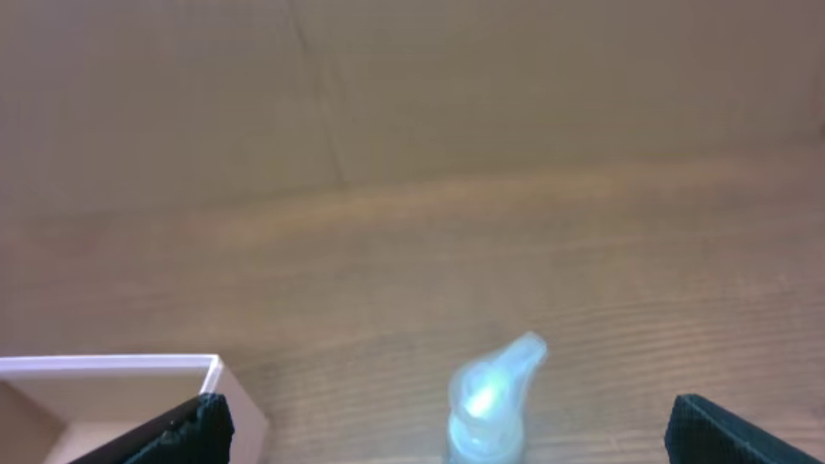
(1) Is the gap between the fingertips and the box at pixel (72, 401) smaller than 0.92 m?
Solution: Yes.
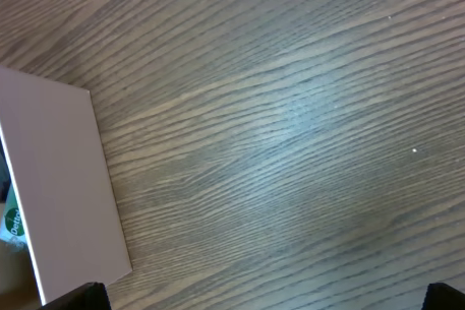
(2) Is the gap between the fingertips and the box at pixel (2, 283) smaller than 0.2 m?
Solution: No.
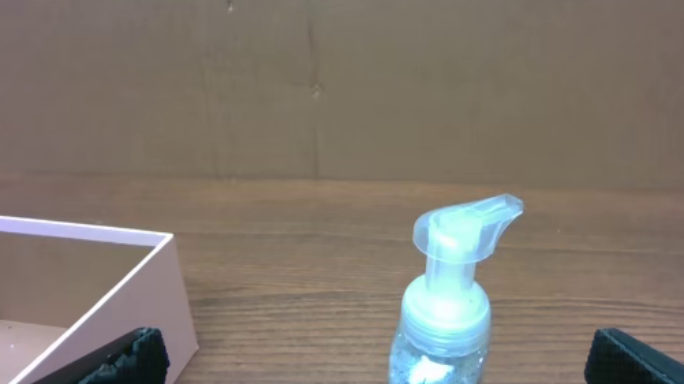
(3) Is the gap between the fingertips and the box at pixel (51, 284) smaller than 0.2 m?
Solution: No.
